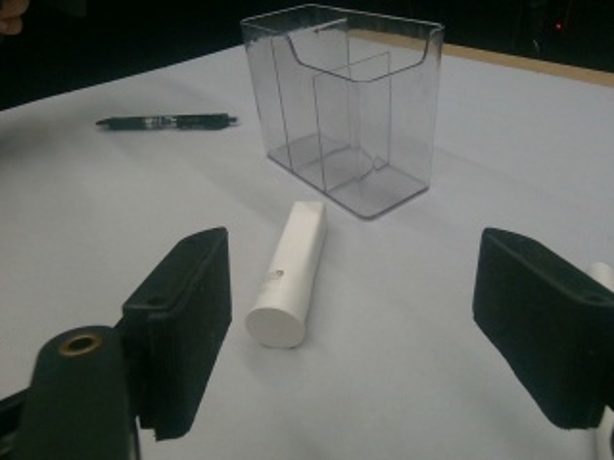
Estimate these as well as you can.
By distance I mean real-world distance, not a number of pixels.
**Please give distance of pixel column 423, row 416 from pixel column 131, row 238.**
202 mm.

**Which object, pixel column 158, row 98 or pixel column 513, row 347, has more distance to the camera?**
Pixel column 158, row 98.

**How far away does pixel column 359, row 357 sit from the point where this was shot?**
181 mm.

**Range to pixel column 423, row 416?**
157 mm.

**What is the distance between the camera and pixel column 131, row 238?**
267 mm.

